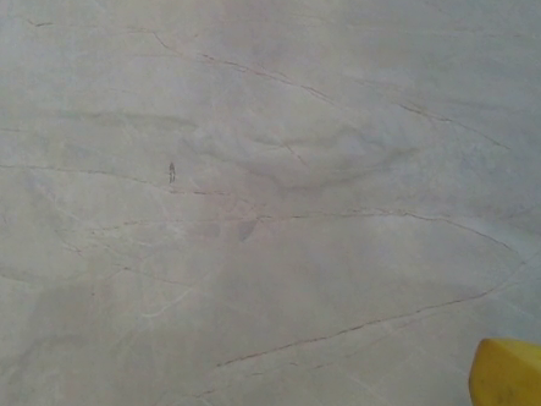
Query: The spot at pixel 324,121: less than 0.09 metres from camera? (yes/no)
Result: No.
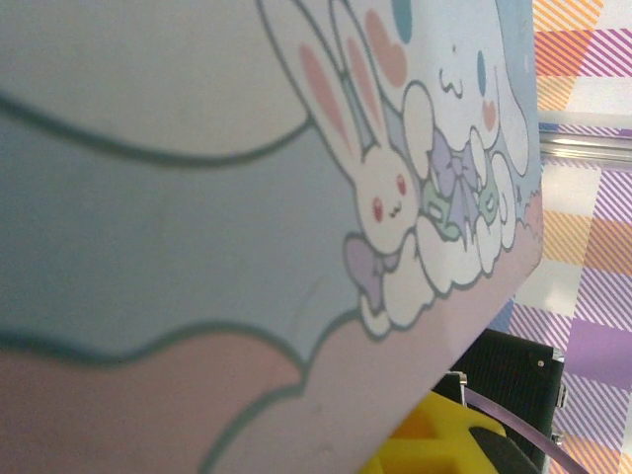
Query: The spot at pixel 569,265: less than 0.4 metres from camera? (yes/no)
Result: No.
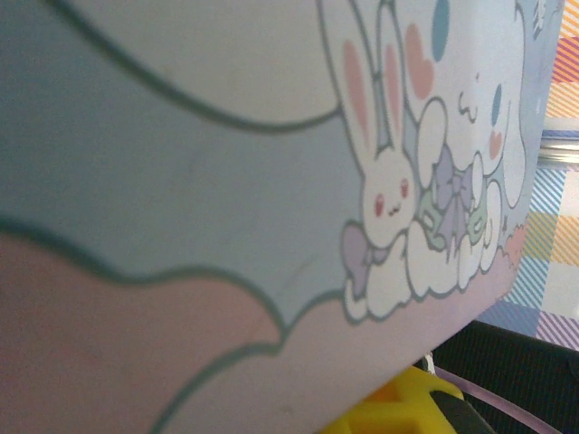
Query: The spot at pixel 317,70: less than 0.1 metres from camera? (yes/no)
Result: Yes.
